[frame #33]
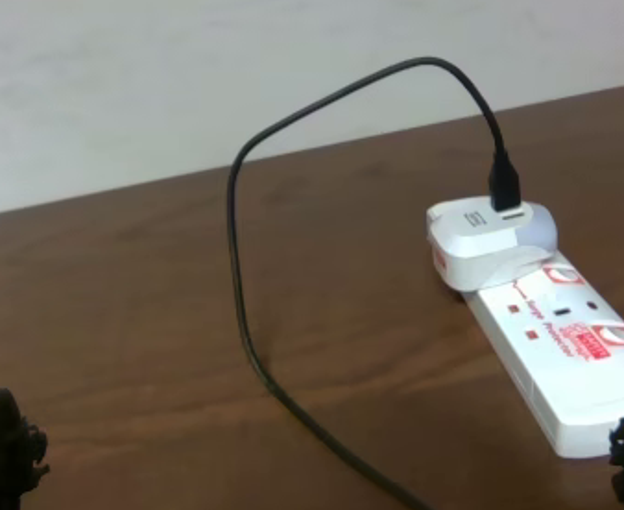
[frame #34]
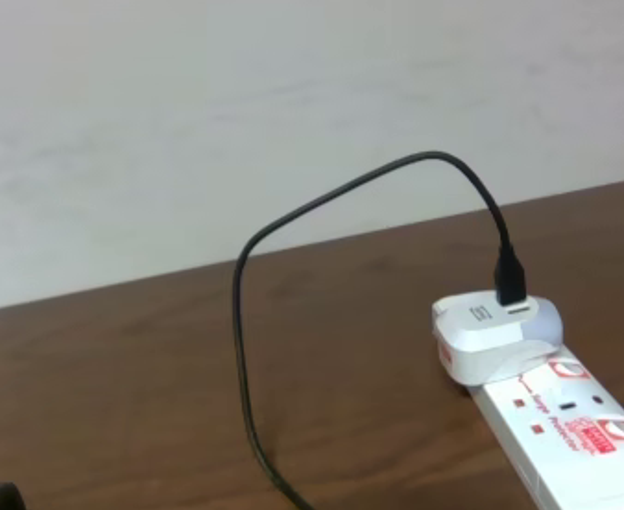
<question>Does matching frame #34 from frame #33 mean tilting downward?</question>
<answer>no</answer>
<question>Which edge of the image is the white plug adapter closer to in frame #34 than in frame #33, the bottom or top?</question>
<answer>bottom</answer>
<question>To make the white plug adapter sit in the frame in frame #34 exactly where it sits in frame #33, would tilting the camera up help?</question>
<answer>no</answer>
